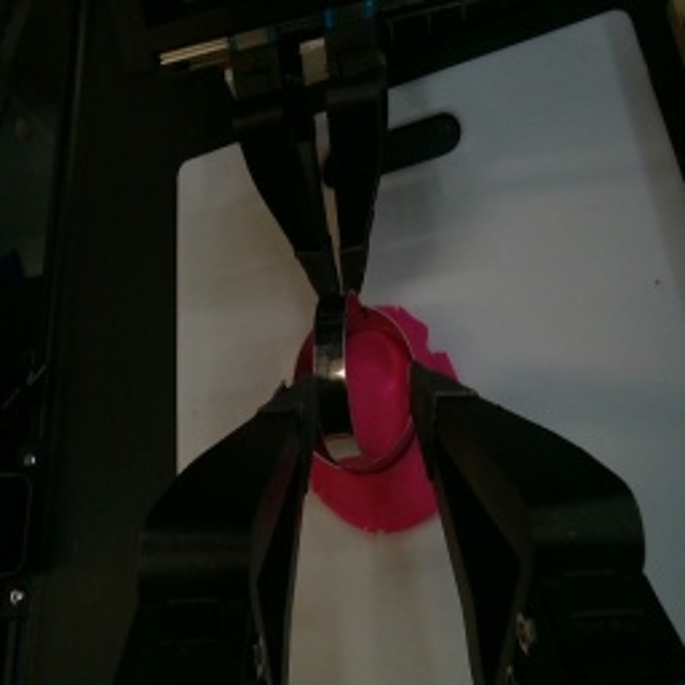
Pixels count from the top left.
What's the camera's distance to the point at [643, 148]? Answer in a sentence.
In this image, the depth of the point at [643, 148] is roughly 8.8 inches.
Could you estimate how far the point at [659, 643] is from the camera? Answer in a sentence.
The depth at the point at [659, 643] is 2.5 inches.
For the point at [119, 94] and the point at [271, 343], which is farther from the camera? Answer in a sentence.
From the camera's viewpoint, the farther of the point at [119, 94] and the point at [271, 343] is the point at [119, 94].
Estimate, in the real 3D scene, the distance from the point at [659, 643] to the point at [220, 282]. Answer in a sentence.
In the real scene, the point at [659, 643] and the point at [220, 282] are separated by 9.9 inches, point to point.
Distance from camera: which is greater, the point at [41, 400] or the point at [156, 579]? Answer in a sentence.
Of the pair the point at [41, 400] and the point at [156, 579], the one farther out is the point at [41, 400].
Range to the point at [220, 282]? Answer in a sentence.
The camera sees the point at [220, 282] at a depth of 10.7 inches.
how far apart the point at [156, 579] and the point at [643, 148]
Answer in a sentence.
The Euclidean distance from the point at [156, 579] to the point at [643, 148] measures 10.7 inches.
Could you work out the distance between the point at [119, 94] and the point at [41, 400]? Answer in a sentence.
The Euclidean distance from the point at [119, 94] to the point at [41, 400] measures 7.6 inches.
